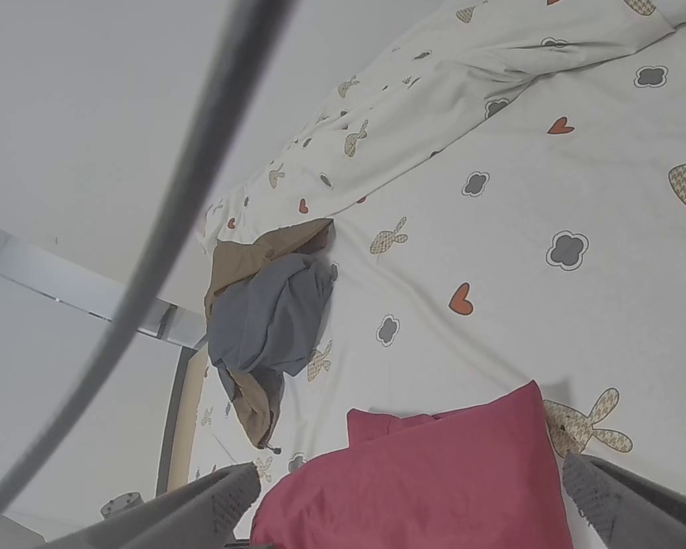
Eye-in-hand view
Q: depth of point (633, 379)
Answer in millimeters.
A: Roughly 210 millimeters from the viewpoint.
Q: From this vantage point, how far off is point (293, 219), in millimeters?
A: About 971 millimeters from the camera.
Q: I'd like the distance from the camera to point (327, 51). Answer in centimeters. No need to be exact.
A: Maybe 94 centimeters.
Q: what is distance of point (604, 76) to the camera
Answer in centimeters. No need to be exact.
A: Maybe 34 centimeters.
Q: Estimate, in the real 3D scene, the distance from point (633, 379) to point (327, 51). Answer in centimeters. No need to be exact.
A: Estimated: 109 centimeters.
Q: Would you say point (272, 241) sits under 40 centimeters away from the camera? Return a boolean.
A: false
